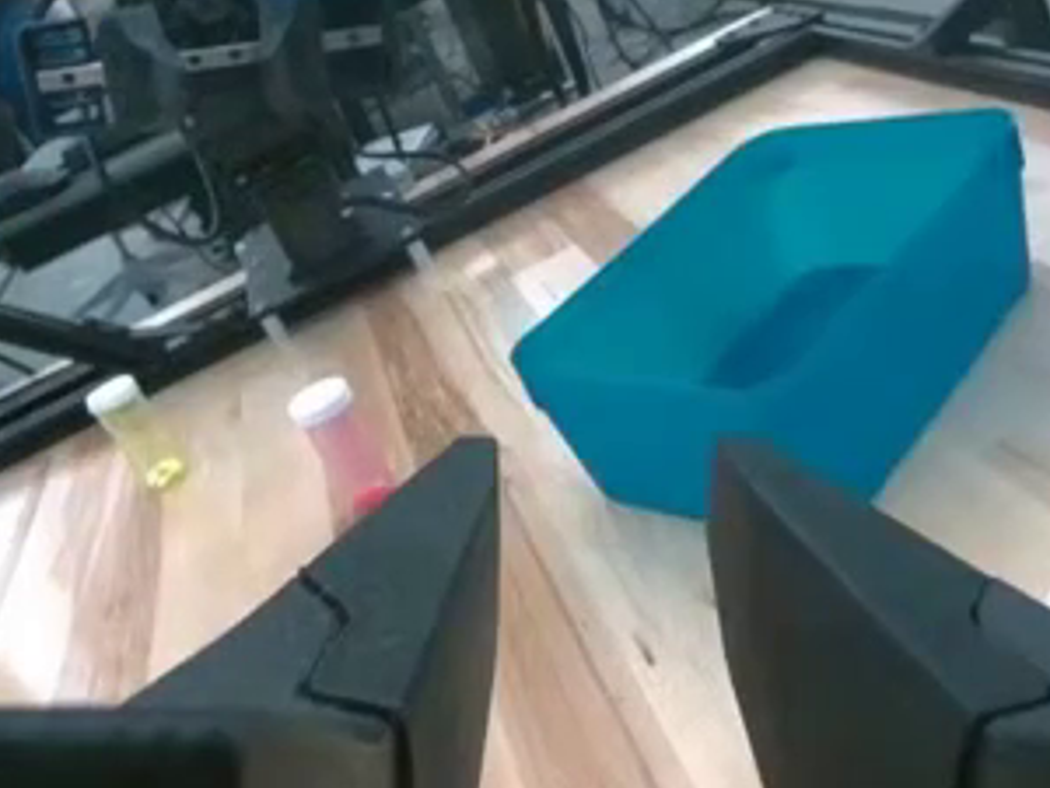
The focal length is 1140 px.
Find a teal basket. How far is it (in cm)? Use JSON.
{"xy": [792, 313], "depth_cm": 48.6}
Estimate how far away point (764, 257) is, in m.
0.498
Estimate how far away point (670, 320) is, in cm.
46.4
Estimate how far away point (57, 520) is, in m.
0.647
